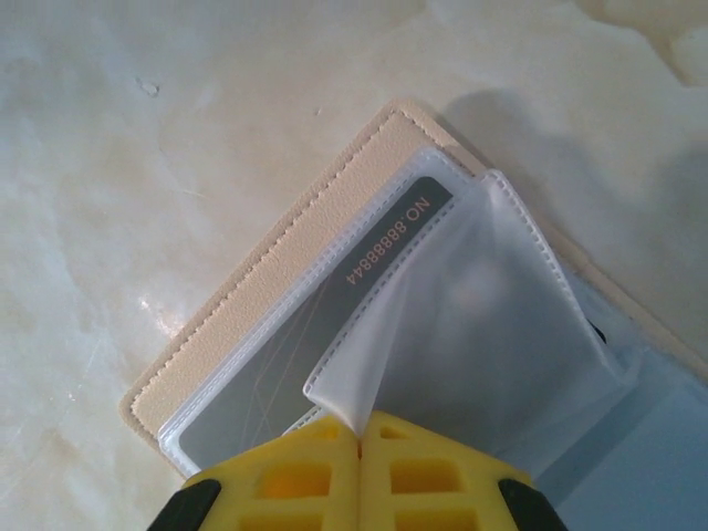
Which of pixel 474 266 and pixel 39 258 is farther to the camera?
pixel 39 258

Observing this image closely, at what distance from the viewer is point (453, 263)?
0.091 meters

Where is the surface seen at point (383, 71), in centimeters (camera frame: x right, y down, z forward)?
(0.7, -5.0, 11.0)

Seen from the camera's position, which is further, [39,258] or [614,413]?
[39,258]

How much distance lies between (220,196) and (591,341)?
9.4 cm

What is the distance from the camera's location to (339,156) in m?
0.110

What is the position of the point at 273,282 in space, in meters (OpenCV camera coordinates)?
(-0.020, 0.003, 0.111)

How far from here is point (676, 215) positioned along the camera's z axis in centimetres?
9.9

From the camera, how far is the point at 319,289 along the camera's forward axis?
0.332ft

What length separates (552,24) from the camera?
105 millimetres

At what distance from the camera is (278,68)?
4.48 inches

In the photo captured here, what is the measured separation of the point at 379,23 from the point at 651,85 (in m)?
0.067

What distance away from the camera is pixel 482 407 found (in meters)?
0.091

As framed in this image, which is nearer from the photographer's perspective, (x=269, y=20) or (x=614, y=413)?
(x=614, y=413)

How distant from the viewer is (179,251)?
115 millimetres

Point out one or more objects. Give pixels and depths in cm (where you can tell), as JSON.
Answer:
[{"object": "card holder", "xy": [277, 288], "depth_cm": 11.0}, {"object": "clear sleeve", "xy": [476, 321]}, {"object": "grey card", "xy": [321, 332], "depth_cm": 10.0}]

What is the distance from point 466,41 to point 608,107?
0.124ft

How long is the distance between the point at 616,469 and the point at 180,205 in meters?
0.120
